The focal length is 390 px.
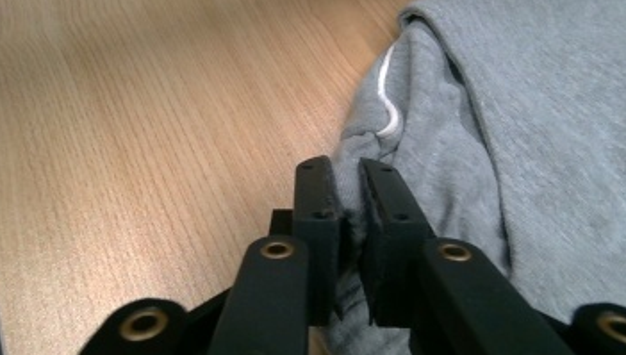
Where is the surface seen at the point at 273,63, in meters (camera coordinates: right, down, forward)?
(-0.015, -0.043, 0.146)

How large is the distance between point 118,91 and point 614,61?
0.635 ft

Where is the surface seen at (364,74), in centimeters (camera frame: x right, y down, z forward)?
(1.9, -3.9, 14.6)

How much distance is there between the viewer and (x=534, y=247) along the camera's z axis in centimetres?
10.2

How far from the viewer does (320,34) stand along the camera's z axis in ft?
0.513

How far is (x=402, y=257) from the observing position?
0.251 feet

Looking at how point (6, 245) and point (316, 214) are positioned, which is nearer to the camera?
point (316, 214)

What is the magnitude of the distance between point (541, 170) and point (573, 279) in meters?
0.035

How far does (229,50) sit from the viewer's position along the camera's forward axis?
0.481ft

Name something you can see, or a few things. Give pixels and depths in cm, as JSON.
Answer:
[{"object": "waistband", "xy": [398, 99], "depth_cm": 12.6}]

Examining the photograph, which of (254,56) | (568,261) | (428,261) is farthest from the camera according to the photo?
(254,56)

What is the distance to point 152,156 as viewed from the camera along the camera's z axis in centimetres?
12.3

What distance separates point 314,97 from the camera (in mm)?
141

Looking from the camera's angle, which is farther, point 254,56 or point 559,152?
point 254,56

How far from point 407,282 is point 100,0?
0.511 feet

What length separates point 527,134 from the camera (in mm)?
127

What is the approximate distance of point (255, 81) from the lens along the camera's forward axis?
5.57 inches

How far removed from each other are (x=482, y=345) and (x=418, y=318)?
0.079ft
